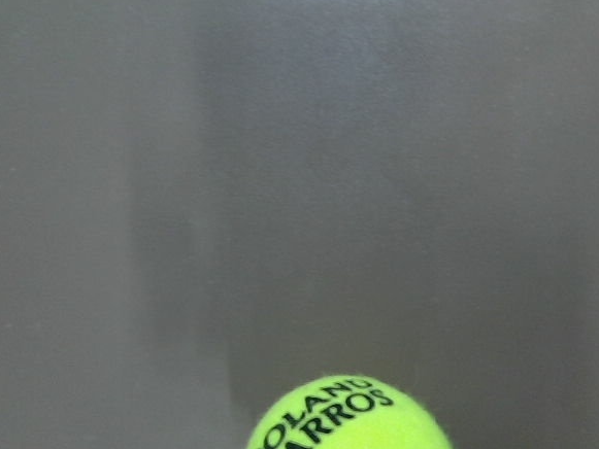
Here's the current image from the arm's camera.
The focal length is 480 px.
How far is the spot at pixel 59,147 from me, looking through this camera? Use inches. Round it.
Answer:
8 in.
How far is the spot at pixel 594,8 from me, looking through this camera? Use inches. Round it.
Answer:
8 in.
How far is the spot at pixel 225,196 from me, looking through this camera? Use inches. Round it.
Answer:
8 in.
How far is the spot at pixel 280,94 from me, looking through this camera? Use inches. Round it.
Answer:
8 in.
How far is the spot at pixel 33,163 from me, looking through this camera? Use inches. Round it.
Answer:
8 in.
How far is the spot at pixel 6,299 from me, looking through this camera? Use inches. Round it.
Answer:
8 in.
